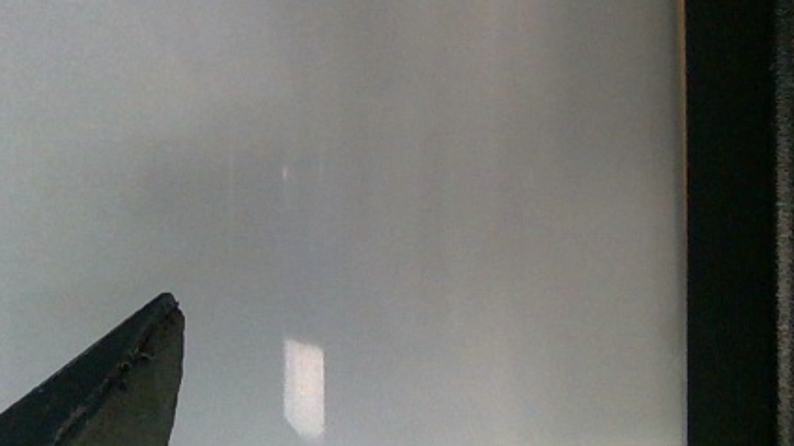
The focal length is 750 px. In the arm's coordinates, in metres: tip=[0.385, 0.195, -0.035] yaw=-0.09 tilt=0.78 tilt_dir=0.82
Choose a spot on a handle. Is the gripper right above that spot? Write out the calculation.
Handle: pixel (793, 176)
Going straight down, the gripper lands at: (224, 265)
Error right in the picture ≈ 0.006 m
Error up in the picture ≈ 0.020 m
Picture right, in the arm's axes = (cos(yaw), sin(yaw)) = (cos(-0.09), sin(-0.09)) = (0.996, -0.090)
Picture up, in the arm's axes = (-sin(yaw), cos(yaw)) = (0.090, 0.996)
Move = error right * picture right + error up * picture up = 0.006 * (0.996, -0.090) + 0.020 * (0.090, 0.996) = (0.008, 0.019) m
Goal = tip + move = (0.385, 0.195) + (0.008, 0.019) = (0.393, 0.214) m
Length of the move = sqrt(0.008^2 + 0.019^2) = 0.021 m
Lined up (within 0.02 m)? 0.021 >= 0.02, so no
